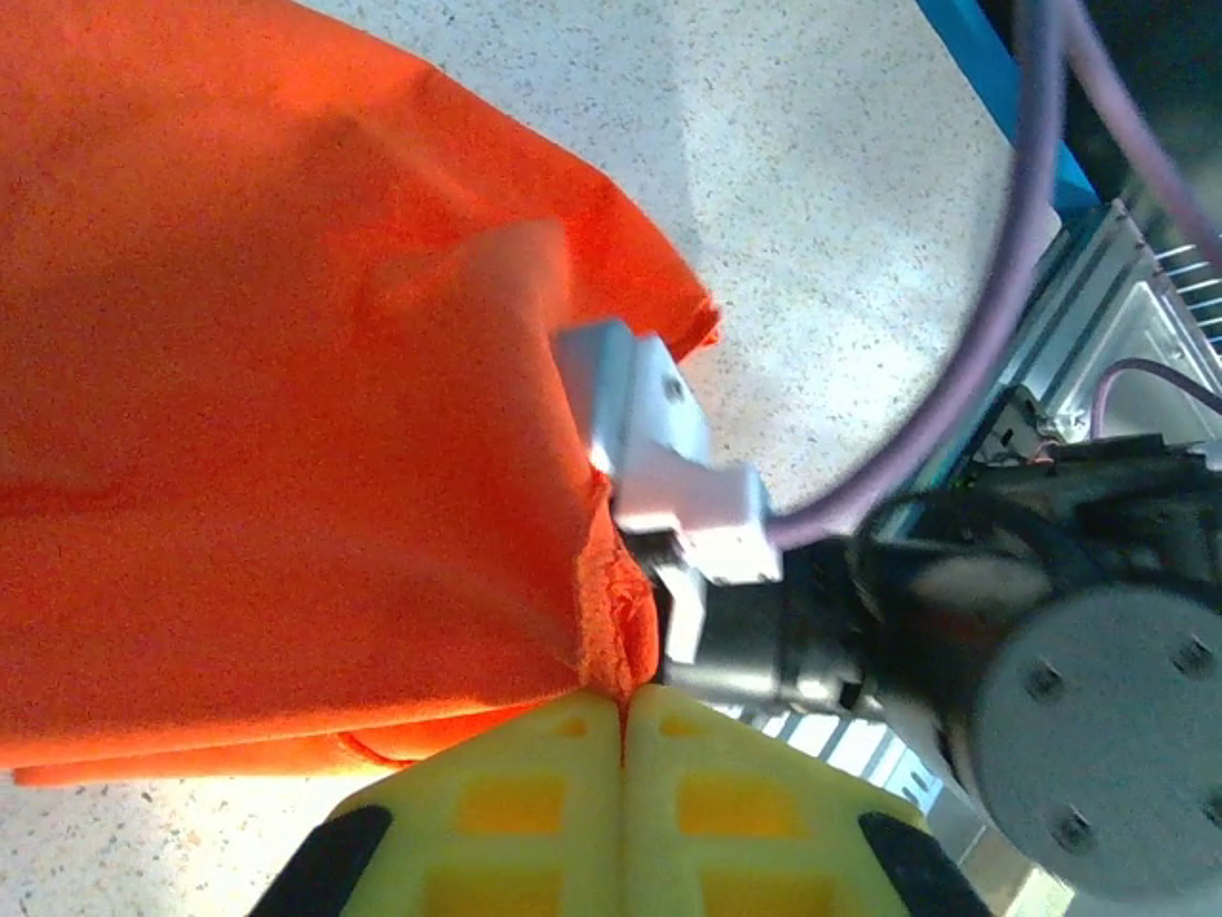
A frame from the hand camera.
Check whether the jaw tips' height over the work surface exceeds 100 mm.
yes
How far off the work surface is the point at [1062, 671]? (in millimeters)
257 mm
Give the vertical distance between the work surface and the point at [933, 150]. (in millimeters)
0 mm
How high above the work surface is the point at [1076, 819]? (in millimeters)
256 mm
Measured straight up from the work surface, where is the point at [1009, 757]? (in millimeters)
251 mm
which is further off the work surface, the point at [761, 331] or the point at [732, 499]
the point at [732, 499]
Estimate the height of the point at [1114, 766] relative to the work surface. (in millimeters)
260 mm
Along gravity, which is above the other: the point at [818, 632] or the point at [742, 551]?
the point at [742, 551]
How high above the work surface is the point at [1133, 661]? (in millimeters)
264 mm
